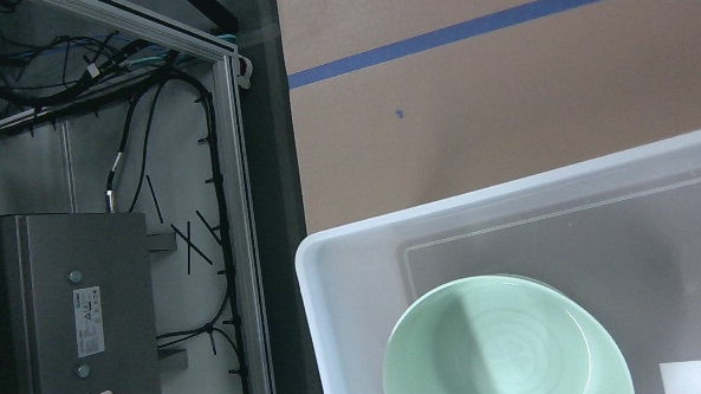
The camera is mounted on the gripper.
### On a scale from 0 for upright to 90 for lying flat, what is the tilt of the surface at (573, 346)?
Approximately 83 degrees.

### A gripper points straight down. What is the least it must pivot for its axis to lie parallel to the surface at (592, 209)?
Approximately 87 degrees.

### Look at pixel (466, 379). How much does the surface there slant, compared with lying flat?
Approximately 13 degrees.

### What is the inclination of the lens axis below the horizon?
Approximately 64 degrees.

